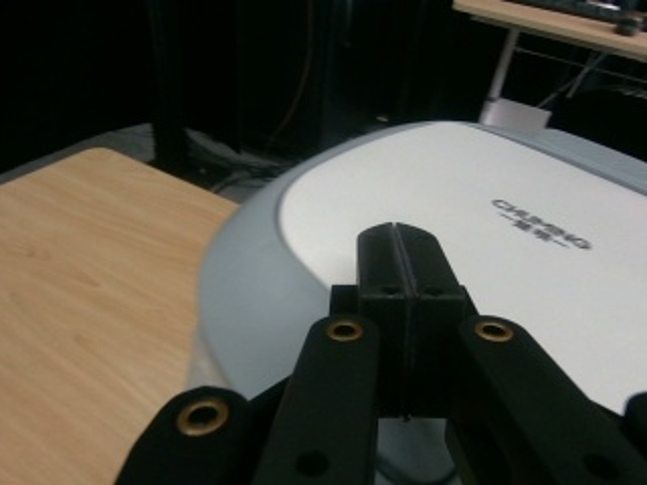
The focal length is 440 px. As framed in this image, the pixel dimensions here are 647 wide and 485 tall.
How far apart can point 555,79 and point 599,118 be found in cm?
118.1

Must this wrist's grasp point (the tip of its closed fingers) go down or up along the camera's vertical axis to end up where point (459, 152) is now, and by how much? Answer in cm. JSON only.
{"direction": "up", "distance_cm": 4.8}

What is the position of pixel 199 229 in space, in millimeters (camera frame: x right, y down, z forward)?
(-148, -16, 536)

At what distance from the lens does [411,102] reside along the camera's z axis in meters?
2.105

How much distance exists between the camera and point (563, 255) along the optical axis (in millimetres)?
149

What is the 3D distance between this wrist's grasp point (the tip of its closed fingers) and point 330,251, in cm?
3.2

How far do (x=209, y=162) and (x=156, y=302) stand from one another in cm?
130.7

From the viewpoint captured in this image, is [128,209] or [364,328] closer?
[364,328]

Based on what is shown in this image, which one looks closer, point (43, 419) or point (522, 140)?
point (522, 140)

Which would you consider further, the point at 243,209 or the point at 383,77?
the point at 383,77

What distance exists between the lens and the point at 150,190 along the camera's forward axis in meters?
0.588

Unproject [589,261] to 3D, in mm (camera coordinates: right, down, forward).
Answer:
(92, 7, 147)

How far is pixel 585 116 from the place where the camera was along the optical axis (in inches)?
26.21

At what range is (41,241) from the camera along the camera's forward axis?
497mm

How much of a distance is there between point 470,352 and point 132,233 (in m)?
0.514

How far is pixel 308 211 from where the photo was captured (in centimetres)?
15.7

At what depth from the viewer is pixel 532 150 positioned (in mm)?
208

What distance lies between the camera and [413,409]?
81 mm

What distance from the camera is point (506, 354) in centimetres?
6.5

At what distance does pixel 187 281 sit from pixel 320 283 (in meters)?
0.368

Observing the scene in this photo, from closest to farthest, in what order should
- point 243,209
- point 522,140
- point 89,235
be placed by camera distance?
point 243,209, point 522,140, point 89,235

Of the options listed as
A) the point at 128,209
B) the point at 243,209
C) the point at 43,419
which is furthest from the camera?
the point at 128,209

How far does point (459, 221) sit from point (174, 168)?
5.231 feet

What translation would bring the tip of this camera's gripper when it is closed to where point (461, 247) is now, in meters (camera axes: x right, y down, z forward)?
(0.032, -0.005, 0.035)

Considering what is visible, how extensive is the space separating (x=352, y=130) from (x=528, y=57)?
763mm

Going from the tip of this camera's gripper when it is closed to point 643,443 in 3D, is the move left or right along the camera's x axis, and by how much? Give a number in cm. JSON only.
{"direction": "right", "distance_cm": 2.5}

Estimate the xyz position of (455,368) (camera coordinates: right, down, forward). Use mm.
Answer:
(22, 21, 73)
